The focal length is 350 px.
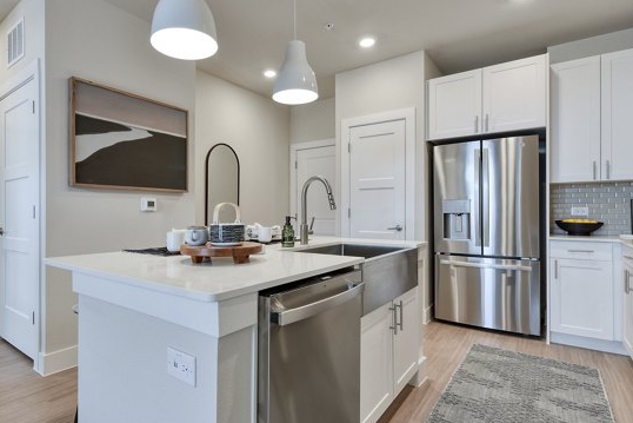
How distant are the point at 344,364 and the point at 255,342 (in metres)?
0.50

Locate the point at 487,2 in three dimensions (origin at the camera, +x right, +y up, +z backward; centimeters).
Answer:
(134, 163, -278)

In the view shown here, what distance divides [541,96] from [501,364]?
2302 millimetres

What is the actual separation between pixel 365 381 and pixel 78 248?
2.22 m

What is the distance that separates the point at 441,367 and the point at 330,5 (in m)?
2.91

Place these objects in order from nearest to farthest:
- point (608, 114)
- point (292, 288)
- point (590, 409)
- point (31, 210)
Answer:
point (292, 288) → point (590, 409) → point (31, 210) → point (608, 114)

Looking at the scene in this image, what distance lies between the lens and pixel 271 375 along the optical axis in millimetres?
1064

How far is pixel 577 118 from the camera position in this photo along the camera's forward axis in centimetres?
315

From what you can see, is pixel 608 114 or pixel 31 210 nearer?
pixel 31 210

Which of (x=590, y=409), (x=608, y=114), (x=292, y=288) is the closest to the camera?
(x=292, y=288)

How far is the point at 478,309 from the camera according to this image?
11.1ft

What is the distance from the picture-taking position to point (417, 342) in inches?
89.8

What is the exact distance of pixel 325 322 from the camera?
130 cm

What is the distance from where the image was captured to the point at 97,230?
8.70 ft

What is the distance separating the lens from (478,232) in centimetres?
338

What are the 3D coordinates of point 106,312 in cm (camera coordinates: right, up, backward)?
(-80, -39, -133)

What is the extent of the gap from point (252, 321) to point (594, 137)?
3440mm

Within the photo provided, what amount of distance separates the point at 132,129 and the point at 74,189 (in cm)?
65

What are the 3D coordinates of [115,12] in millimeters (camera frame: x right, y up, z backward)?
(-1584, 1568, -2760)

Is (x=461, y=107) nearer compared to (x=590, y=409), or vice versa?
(x=590, y=409)

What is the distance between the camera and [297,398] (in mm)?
1171

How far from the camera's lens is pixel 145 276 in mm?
1115
